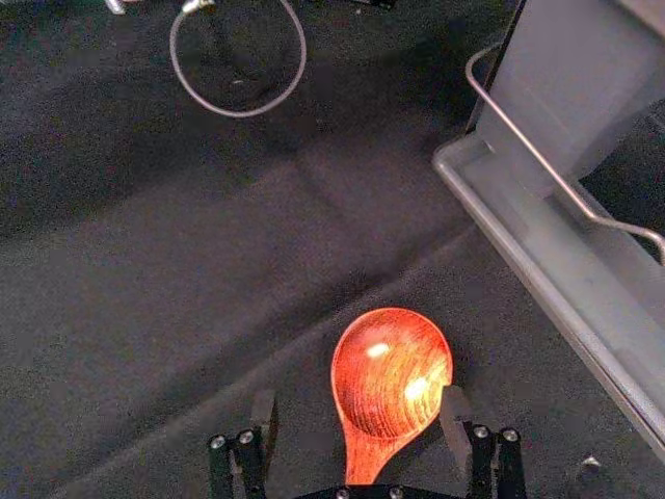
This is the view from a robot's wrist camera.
Give the depth of pixel (276, 151) relative to the camera. Use centimeters. Use a full sentence.
Answer: From the viewpoint of this photo, pixel (276, 151) is 29.7 cm away.
How much distance lies between pixel (105, 335) and pixel (580, 385), point to point (centimeters)? Use a full sentence.
Answer: A straight line from pixel (105, 335) to pixel (580, 385) would be 28.2 cm long.
How far apart are pixel (276, 151) and pixel (397, 288) in real space, point to point (centimeters)? Use a full sentence.
Answer: The 3D distance between pixel (276, 151) and pixel (397, 288) comes to 13.2 cm.
Of the two, pixel (396, 440) and pixel (397, 288), which is closest to the camera? Use a full sentence.
Answer: Of pixel (396, 440) and pixel (397, 288), the shallower in depth is pixel (396, 440).
Taking depth into account, what's the distance between pixel (576, 201) and pixel (627, 189) (centimeters)? Use a full sentence.
Answer: The 3D distance between pixel (576, 201) and pixel (627, 189) comes to 11.7 cm.
I want to know how far pixel (576, 201) is from the camera. Use centimeters. Use a full sentence.
Answer: From where the picture was taken, pixel (576, 201) is about 19.2 cm away.
If I'm looking through this camera, how far away is pixel (580, 385) (centimeters)? Use a full sentence.
Answer: The z-distance from the camera to pixel (580, 385) is 22.7 cm.
